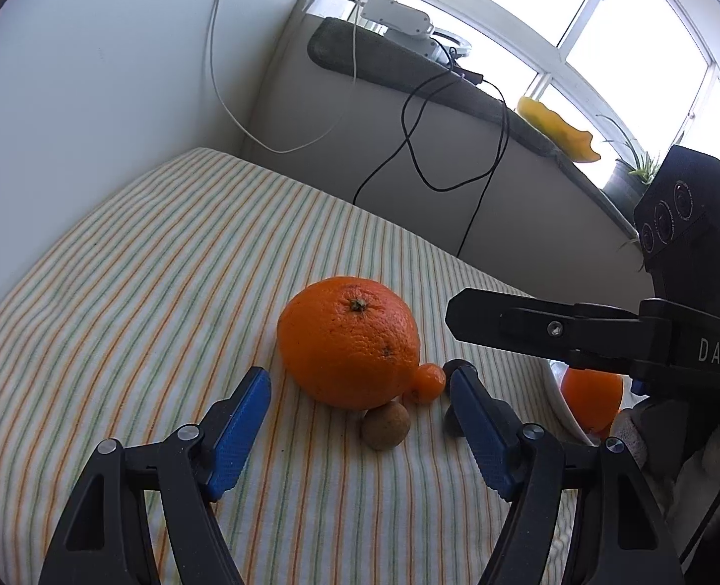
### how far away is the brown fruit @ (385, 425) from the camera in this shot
Approx. 14.2 centimeters.

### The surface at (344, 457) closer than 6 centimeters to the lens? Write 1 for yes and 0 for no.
0

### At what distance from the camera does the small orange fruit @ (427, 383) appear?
Approx. 17.2 centimeters.

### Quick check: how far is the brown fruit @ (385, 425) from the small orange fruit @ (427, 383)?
Approx. 4.3 centimeters.

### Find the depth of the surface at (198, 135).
Approx. 28.1 centimeters.

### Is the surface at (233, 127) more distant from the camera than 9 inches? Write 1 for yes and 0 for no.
1

